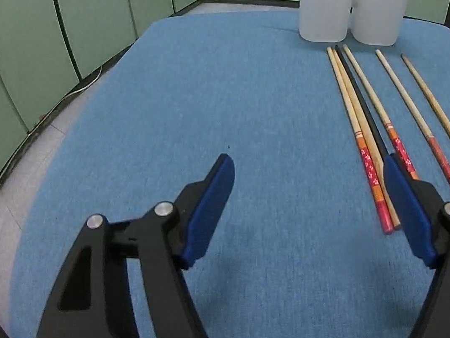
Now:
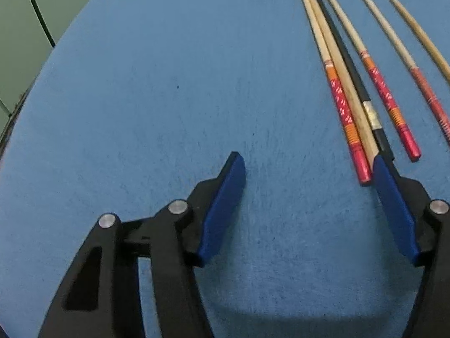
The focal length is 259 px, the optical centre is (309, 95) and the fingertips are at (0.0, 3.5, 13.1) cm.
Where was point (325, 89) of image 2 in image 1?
[355, 156]
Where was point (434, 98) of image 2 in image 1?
[446, 162]
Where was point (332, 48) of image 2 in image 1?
[361, 120]
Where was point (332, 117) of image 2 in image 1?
[361, 178]
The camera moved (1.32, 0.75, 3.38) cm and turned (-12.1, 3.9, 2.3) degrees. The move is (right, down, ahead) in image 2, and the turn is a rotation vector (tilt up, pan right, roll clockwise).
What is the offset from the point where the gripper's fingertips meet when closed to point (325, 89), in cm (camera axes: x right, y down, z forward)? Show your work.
In image 1: (355, 156)
Lens distortion: too large to triangulate
Estimated depth ≈ 16.7 cm
Right of the camera = (x - centre x) * depth / focal length = (325 - 309) * 16.7 / 259 = 1.0 cm
Down from the camera = (y - centre y) * depth / focal length = (89 - 95) * 16.7 / 259 = -0.4 cm
Offset = (right, down, depth) - fingertips = (1.0, -0.4, 16.7) - (0.0, 3.5, 13.1) = (1.0, -3.9, 3.6) cm
If I closed now, would that point be between the fingertips? no
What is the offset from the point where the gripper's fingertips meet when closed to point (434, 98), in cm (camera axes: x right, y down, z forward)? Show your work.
In image 1: (446, 162)
Lens distortion: too large to triangulate
Estimated depth ≈ 16.1 cm
Right of the camera ≈ 8.5 cm
Down from the camera ≈ 0.2 cm
Offset = (right, down, depth) - fingertips = (8.5, 0.2, 16.1) - (0.0, 3.5, 13.1) = (8.5, -3.3, 3.0) cm
If I closed now, would that point be between the fingertips? no
